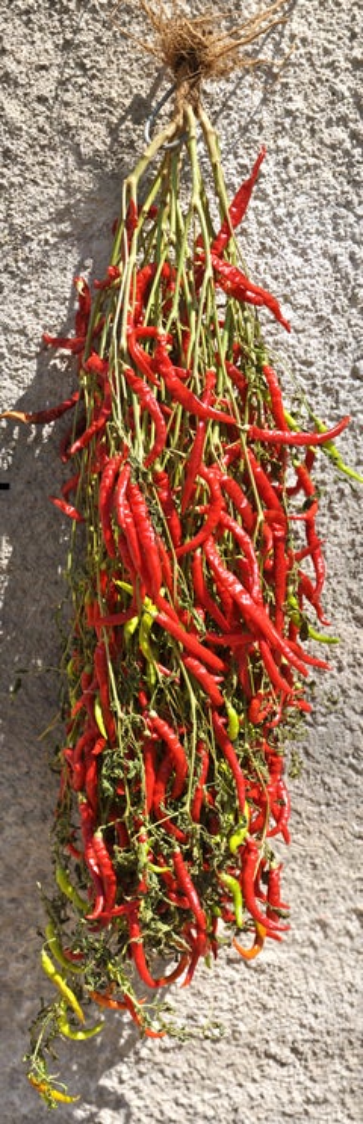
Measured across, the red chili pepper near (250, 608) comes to 1.3 cm.
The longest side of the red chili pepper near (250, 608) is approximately 10.6 cm.
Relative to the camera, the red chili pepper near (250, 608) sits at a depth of 109.9 cm.
